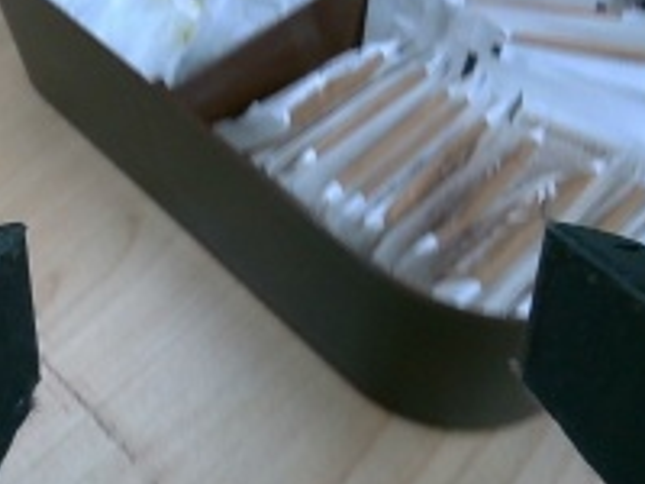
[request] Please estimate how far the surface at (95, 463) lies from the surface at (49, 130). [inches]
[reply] 5.3 inches
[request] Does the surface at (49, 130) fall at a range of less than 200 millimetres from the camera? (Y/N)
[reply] N
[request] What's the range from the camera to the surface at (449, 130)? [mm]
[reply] 192 millimetres
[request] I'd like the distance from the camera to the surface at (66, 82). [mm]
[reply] 236 millimetres
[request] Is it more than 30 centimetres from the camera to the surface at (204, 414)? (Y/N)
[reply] N
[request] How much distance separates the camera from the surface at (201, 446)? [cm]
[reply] 19.0 centimetres
